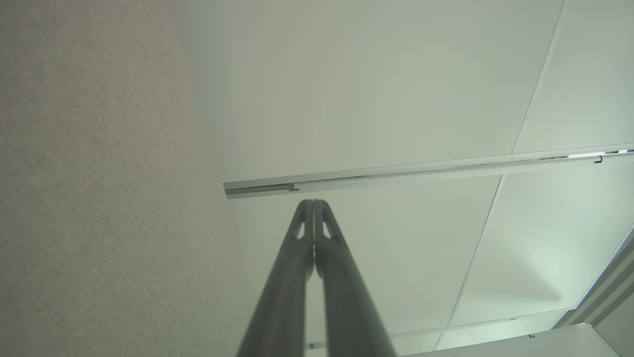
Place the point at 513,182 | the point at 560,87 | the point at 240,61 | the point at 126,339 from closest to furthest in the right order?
the point at 126,339 < the point at 240,61 < the point at 560,87 < the point at 513,182

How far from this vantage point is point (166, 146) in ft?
0.855

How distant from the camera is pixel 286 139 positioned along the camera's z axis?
2.064 feet

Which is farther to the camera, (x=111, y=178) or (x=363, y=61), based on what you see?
(x=363, y=61)

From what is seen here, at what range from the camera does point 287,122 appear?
0.609 meters

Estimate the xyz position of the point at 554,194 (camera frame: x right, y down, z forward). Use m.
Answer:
(0.808, 0.017, 0.789)

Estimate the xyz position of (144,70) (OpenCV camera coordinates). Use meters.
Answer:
(-0.174, -0.120, 0.235)

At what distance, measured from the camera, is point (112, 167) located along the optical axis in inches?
7.21

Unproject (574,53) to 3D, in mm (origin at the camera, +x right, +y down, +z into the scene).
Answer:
(651, -345, 567)

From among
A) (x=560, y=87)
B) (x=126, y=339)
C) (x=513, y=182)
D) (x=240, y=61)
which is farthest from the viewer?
(x=513, y=182)

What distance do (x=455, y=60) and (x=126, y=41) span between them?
2.096 ft

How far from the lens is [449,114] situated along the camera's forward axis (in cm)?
63.0

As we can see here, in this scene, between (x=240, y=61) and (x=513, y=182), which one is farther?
(x=513, y=182)

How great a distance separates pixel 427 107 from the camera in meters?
0.617

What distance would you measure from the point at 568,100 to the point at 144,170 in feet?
3.181

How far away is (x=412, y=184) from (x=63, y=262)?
74.9cm

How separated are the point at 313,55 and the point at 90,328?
0.573 metres

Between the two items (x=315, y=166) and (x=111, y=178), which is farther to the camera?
(x=315, y=166)

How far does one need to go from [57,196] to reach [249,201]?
58.6 cm

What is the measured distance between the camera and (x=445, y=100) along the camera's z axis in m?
0.610

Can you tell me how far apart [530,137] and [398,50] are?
0.478 meters

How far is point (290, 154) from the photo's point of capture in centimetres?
65.4

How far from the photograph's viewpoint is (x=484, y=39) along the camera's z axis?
1.784ft
